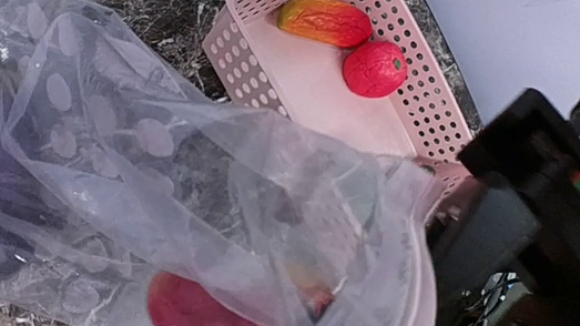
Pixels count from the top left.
<question>How wide do my fingers need to spread to hold the red round fruit at pixel (376, 69) (meters)? Format: JSON</question>
<answer>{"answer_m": 0.069}</answer>
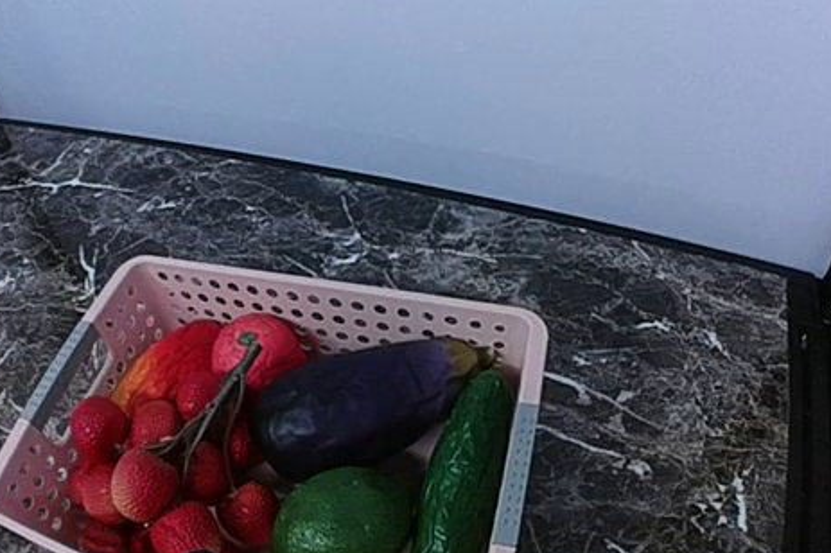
<question>How wide do my fingers need to spread to hold the dark purple eggplant (meters)? Format: JSON</question>
<answer>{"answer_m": 0.062}</answer>
